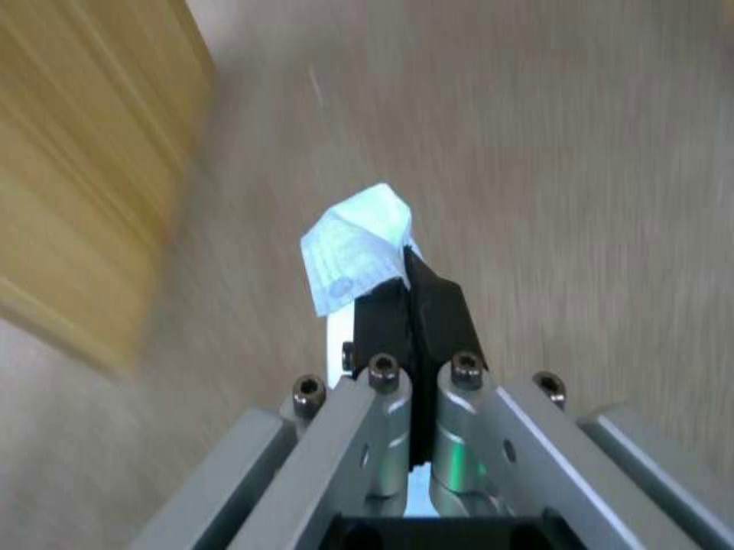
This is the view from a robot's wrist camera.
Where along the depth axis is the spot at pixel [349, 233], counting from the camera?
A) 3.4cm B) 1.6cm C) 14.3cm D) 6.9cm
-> C)
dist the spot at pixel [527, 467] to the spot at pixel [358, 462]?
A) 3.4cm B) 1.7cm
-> A)
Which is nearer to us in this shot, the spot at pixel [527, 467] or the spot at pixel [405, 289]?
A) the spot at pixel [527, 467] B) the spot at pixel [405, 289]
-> A)
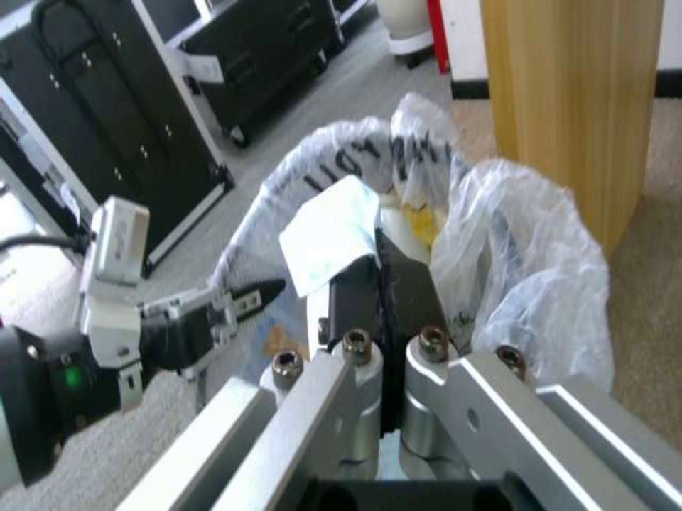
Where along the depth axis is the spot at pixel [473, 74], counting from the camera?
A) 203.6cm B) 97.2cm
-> B)
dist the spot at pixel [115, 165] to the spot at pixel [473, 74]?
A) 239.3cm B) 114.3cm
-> B)
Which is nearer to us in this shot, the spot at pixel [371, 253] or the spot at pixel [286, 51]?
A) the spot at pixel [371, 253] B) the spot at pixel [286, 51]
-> A)
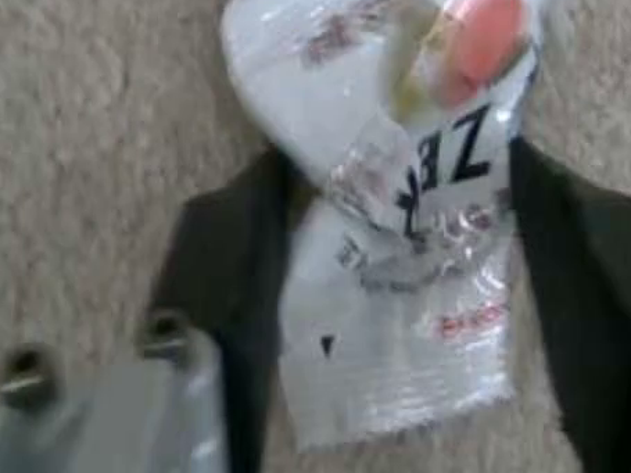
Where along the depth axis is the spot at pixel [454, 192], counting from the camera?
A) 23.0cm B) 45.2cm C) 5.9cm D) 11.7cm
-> D)
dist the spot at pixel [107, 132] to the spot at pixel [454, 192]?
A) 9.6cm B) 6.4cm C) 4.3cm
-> B)
